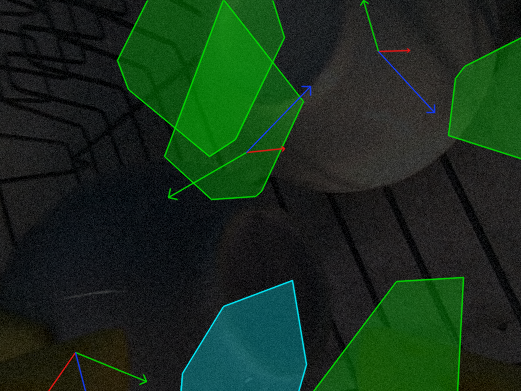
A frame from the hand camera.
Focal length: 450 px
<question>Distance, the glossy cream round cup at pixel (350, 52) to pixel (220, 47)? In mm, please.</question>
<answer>About 46 millimetres</answer>
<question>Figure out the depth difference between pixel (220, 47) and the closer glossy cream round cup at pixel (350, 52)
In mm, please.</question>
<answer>About 22 millimetres</answer>
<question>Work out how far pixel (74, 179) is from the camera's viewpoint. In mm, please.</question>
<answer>About 358 millimetres</answer>
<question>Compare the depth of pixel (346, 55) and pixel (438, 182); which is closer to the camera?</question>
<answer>Pixel (346, 55)</answer>
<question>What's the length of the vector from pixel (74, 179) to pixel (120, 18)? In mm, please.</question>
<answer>About 134 millimetres</answer>
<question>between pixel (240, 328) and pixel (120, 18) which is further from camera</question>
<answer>Pixel (120, 18)</answer>
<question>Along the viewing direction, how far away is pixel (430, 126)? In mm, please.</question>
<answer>About 149 millimetres</answer>
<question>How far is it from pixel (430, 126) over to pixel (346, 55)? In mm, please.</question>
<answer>About 39 millimetres</answer>
